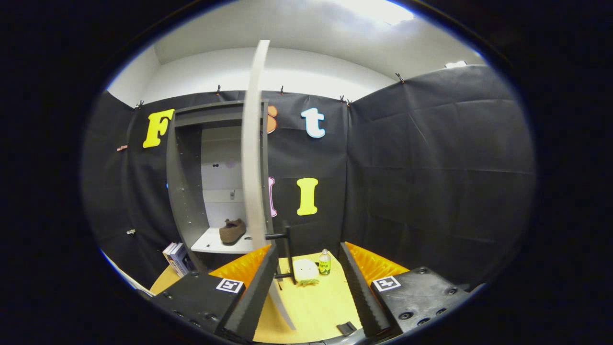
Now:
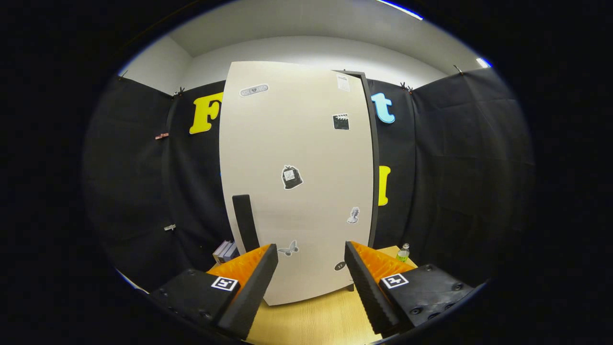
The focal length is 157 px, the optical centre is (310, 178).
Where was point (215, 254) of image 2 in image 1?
[164, 252]
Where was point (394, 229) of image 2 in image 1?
[330, 236]
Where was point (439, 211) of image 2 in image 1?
[370, 219]
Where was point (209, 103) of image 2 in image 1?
[160, 119]
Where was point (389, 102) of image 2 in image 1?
[321, 117]
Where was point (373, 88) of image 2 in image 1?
[307, 103]
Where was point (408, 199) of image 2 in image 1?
[339, 208]
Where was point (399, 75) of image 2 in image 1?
[342, 88]
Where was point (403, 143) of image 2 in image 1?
[332, 155]
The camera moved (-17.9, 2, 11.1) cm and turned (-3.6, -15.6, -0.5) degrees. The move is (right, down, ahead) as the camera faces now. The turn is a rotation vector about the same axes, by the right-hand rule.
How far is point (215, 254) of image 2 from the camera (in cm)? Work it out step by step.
In image 1: (164, 252)
Lens distortion: too large to triangulate
Depth by eye ≈ 47.8 cm
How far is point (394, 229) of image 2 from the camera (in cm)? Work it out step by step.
In image 1: (330, 236)
Lens distortion: too large to triangulate
Depth by eye ≈ 98.7 cm
